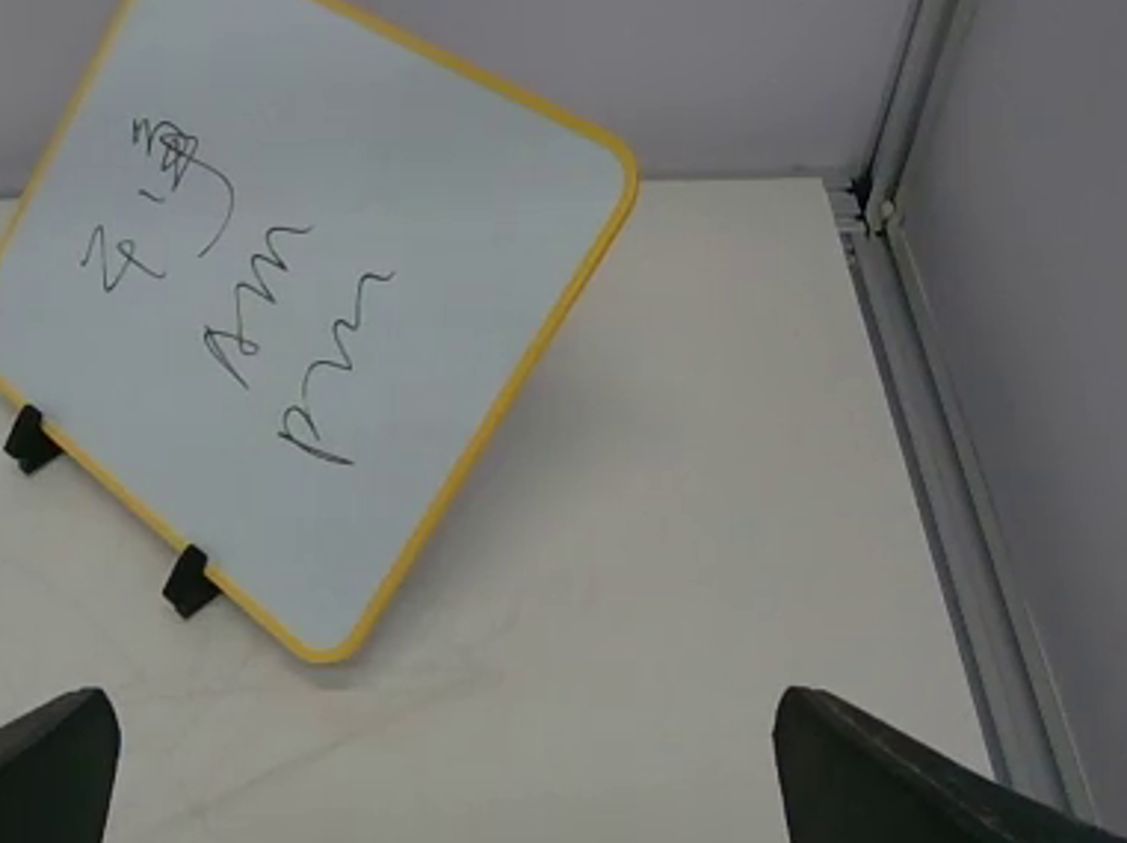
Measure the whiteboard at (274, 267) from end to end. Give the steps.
Physical span ~ 27.7 cm
Edges: (129, 504), (416, 38)
Span in the image = sqrt((416 - 129)**2 + (504 - 38)**2) = 547 px
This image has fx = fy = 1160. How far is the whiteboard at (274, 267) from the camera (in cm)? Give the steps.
Distance from the camera = focal length * physical span / span in the image = 1160 * 27.7 / 547 = 58.7 cm
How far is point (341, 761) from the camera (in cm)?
55.2
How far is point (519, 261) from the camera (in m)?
0.524
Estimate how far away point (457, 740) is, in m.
0.556
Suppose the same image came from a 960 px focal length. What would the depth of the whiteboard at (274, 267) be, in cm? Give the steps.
Distance from the camera = focal length * physical span / span in the image = 960 * 27.7 / 547 = 48.6 cm
